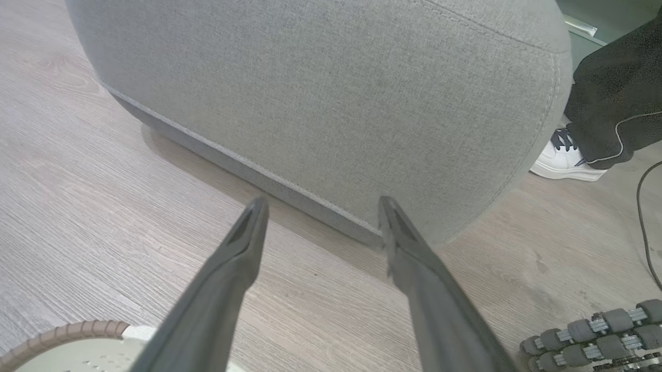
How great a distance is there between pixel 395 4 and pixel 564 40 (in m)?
0.138

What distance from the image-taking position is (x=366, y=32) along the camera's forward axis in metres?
0.193

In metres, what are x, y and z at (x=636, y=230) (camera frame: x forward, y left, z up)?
(0.615, -0.709, -0.106)

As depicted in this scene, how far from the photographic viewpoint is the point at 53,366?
0.184 m

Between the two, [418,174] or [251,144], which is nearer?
[418,174]

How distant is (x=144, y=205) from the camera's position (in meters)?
0.405

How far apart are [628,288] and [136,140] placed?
93.1 centimetres

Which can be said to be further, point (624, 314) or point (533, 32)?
point (624, 314)

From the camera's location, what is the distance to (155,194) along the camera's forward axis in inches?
16.52

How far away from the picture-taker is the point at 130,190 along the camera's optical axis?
41.4cm

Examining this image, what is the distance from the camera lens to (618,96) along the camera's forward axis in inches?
21.52

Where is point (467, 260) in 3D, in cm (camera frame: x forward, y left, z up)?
(46.7, -22.6, -12.3)

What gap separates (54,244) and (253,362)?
29.4 cm

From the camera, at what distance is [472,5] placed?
0.182 m

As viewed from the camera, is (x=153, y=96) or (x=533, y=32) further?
(x=153, y=96)

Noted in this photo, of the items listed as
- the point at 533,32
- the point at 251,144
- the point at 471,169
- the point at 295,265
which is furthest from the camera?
the point at 295,265

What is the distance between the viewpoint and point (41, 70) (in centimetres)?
52.8

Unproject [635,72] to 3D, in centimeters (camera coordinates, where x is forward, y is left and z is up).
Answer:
(52.2, -62.3, 23.1)

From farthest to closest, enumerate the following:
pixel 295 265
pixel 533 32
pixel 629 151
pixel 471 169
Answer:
1. pixel 629 151
2. pixel 295 265
3. pixel 471 169
4. pixel 533 32

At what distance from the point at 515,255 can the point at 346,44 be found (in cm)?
48.7

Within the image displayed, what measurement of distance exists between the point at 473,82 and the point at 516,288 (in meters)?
0.405

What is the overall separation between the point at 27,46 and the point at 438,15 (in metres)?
0.861

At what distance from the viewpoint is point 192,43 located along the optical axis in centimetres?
25.2
